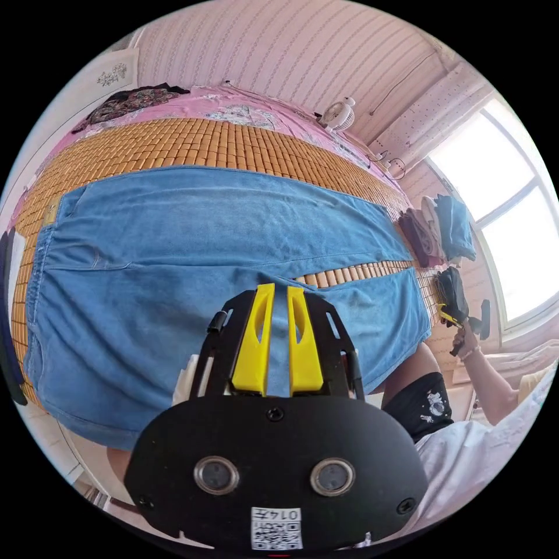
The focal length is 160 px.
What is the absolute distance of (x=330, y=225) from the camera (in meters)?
0.39

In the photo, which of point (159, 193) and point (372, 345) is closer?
point (159, 193)

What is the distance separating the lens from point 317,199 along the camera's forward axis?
42.2 cm

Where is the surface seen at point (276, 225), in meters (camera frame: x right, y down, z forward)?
(-0.008, -0.120, 0.318)

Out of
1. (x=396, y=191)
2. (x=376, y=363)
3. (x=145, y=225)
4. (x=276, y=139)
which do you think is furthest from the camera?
(x=396, y=191)

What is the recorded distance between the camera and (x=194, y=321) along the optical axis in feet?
0.64

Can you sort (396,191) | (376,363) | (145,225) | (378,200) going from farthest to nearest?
(396,191)
(378,200)
(376,363)
(145,225)

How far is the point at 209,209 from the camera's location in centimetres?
27.0

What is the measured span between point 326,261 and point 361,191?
50.2 cm

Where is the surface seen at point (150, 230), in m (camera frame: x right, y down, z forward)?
(-0.207, -0.085, 0.203)

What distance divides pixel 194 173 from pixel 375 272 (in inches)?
20.07

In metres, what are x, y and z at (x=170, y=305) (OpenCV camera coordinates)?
(-0.145, 0.027, 0.187)

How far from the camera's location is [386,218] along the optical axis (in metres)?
0.60

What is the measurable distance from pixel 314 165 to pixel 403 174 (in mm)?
1695

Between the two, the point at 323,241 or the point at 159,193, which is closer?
the point at 159,193

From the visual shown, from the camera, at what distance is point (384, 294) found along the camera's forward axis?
37.4 centimetres

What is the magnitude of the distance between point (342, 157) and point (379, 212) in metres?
0.41

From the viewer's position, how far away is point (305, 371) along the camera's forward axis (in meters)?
0.07

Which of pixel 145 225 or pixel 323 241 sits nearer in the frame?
pixel 145 225

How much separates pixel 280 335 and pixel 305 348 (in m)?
0.17

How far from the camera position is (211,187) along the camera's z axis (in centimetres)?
29.0

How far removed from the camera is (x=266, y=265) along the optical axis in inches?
10.60

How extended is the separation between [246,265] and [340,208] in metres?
0.37
